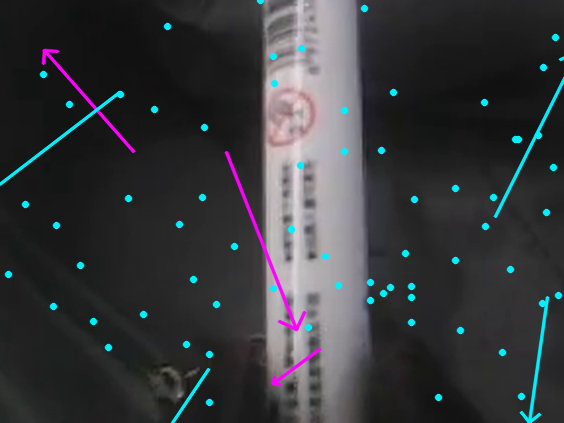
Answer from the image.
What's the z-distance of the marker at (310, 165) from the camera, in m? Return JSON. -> {"result_m": 0.112}
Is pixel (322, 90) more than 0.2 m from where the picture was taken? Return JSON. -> {"result": false}
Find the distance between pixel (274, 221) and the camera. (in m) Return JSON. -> {"result_m": 0.112}
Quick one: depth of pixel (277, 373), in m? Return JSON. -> {"result_m": 0.107}
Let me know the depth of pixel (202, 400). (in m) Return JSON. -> {"result_m": 0.102}
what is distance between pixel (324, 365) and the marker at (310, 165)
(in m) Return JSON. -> {"result_m": 0.023}
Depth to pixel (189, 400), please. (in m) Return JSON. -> {"result_m": 0.102}
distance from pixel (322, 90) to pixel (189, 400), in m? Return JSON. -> {"result_m": 0.039}
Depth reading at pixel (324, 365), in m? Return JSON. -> {"result_m": 0.106}
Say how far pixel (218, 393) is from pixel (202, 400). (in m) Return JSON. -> {"result_m": 0.002}
